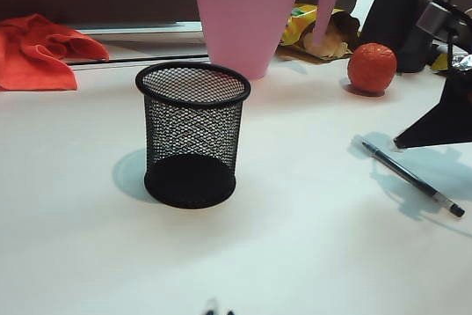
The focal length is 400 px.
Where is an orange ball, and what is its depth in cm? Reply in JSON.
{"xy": [372, 66], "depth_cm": 57.8}
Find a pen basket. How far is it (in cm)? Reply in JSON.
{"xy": [192, 135], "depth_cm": 30.6}
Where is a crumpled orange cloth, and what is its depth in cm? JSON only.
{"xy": [24, 51], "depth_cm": 52.7}
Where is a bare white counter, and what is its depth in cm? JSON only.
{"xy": [320, 289], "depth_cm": 28.3}
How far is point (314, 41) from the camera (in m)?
0.605
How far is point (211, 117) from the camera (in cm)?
29.8
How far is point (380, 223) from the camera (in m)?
0.355
